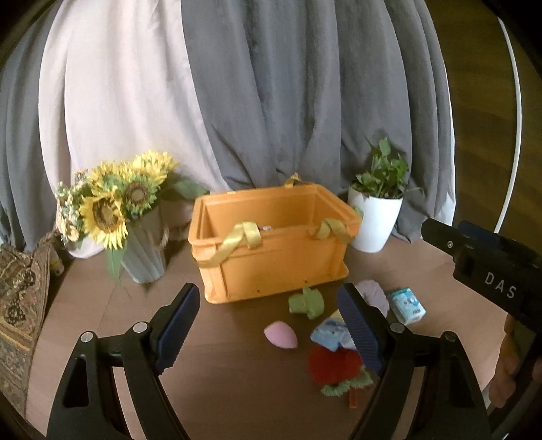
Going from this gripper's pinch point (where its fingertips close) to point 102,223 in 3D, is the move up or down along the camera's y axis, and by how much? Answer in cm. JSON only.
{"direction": "up", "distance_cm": 4.4}

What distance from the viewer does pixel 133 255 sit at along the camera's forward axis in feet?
1.124

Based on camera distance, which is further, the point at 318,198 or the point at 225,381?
the point at 318,198

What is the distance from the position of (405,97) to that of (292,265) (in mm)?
485

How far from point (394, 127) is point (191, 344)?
62.8 centimetres

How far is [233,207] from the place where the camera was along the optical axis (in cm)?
44.9

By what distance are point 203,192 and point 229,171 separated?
119 millimetres

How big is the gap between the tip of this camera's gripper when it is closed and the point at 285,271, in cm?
23.9

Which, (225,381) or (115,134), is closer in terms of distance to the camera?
(225,381)

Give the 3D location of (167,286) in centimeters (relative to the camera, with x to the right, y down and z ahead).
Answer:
(-21.2, 11.9, 39.3)

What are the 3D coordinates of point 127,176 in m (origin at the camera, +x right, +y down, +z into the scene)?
(-0.232, -0.087, 0.278)

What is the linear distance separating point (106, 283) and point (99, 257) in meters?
0.141

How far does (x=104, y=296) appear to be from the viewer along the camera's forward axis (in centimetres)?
34.8

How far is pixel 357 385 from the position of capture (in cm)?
19.5

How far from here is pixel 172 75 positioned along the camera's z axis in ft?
1.090

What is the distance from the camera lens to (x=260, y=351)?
0.278 meters

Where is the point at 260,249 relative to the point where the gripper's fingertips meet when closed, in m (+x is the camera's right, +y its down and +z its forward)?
(-0.011, -0.004, 0.184)

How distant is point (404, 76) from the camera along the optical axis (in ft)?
1.038

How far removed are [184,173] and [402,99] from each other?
1.854 feet

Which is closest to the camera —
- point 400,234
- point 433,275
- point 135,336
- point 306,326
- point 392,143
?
point 135,336

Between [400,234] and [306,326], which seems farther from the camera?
[400,234]

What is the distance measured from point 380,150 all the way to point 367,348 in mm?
466

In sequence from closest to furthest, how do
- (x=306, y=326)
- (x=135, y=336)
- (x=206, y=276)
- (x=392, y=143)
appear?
(x=135, y=336) < (x=306, y=326) < (x=206, y=276) < (x=392, y=143)

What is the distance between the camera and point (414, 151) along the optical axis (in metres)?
0.421

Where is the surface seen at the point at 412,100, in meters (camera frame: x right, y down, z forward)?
(0.356, -0.320, 0.346)

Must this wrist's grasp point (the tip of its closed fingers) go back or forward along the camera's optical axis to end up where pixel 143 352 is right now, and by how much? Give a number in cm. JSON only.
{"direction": "back", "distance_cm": 7.5}

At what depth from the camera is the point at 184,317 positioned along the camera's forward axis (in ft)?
0.284
